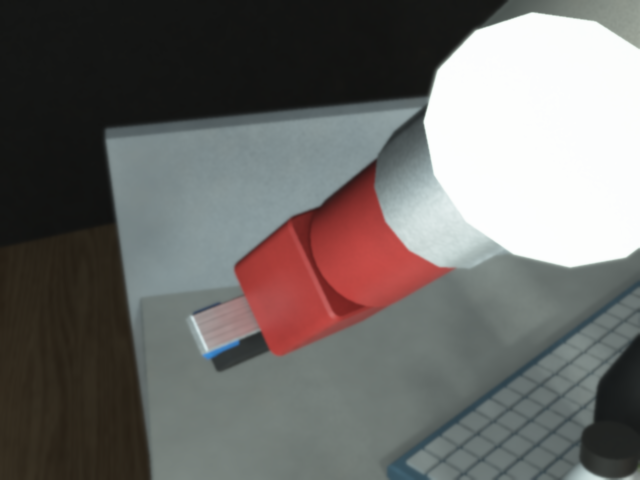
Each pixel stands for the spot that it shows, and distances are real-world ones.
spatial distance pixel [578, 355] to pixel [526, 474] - 14.9 centimetres
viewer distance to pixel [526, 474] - 78.3 centimetres
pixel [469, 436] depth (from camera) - 81.9 centimetres
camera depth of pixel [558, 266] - 103.9 centimetres
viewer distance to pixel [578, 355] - 90.0 centimetres
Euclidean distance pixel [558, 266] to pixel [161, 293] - 35.6 centimetres
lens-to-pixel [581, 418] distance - 83.2 centimetres
